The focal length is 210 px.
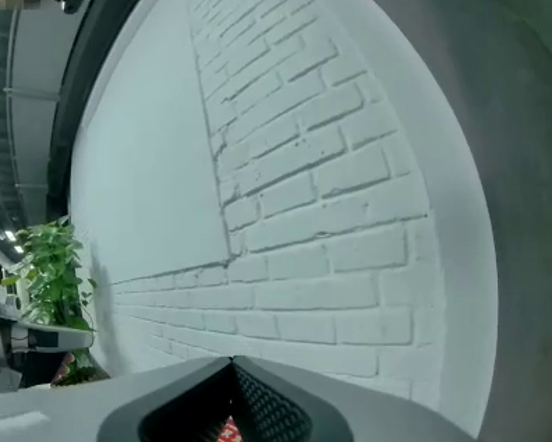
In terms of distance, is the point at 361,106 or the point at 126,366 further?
the point at 126,366

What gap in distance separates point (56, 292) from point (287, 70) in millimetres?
1518

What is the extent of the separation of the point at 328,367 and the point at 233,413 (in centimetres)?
31.1

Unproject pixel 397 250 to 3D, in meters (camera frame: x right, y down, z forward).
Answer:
(0.173, 0.036, 0.286)

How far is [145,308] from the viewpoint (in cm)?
69.1

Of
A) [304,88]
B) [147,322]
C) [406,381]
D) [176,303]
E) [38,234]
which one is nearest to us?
[406,381]

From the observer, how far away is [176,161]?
575 mm

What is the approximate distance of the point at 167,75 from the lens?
633mm

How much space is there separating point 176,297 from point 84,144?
214.4cm

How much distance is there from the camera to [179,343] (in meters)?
0.56

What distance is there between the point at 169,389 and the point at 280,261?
33.2cm

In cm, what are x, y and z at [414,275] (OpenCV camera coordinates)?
(19.5, 6.8, 27.1)

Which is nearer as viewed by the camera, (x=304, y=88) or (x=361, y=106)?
(x=361, y=106)

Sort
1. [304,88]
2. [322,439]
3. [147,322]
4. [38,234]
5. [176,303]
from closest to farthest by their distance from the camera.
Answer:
1. [322,439]
2. [304,88]
3. [176,303]
4. [147,322]
5. [38,234]

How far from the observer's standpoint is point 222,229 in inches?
18.25

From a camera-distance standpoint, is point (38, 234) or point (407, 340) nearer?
point (407, 340)

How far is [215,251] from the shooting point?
0.47 meters

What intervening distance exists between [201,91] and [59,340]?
63.4cm

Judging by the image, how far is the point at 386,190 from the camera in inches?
11.74

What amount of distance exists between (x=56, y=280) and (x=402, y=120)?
163.6 cm

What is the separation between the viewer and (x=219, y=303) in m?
0.47

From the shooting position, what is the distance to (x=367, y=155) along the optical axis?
313mm

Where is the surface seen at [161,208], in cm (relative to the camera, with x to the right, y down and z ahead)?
(-36.6, -5.0, 61.7)
